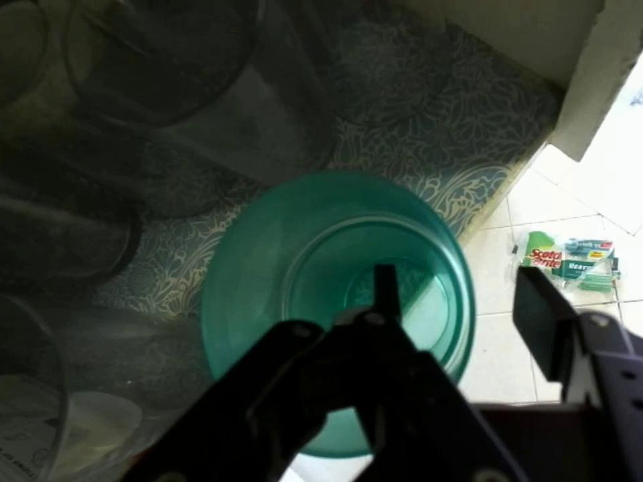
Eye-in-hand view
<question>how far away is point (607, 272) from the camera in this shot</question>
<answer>562 millimetres</answer>
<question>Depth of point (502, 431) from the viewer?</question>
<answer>87 millimetres</answer>
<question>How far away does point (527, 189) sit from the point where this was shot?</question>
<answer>615 millimetres</answer>
